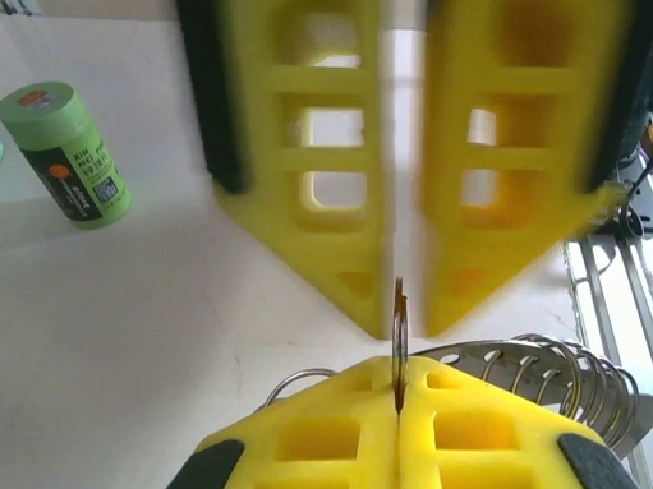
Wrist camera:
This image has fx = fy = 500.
Q: Would turning the camera to the right make the dark label at <50, 164> drift toward the edge of the frame?
A: Yes
Q: If each half of the frame held a separate inventory, which half's inventory, right or left, would contain the dark label at <50, 164>?
A: Left
